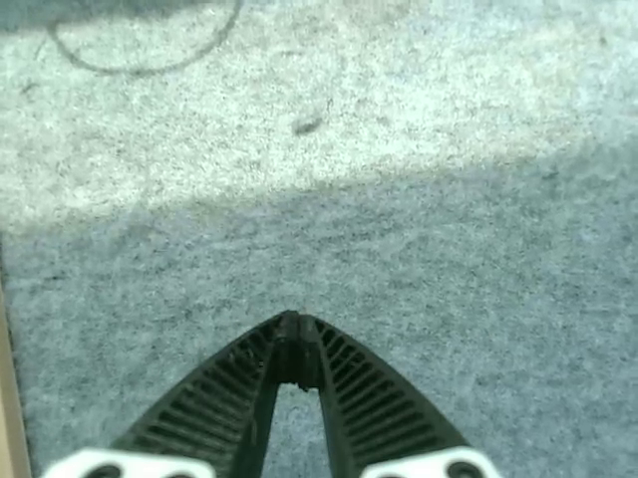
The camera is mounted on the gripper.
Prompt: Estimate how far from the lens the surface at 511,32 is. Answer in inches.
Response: 8.1

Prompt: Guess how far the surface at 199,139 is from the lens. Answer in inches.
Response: 7.4

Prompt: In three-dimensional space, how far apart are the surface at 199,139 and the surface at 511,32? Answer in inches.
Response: 5.8

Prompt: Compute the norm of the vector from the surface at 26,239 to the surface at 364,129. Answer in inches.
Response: 5.6

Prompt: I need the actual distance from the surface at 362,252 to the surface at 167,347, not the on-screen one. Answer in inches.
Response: 3.2

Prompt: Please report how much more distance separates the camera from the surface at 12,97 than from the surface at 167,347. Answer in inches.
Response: 1.1

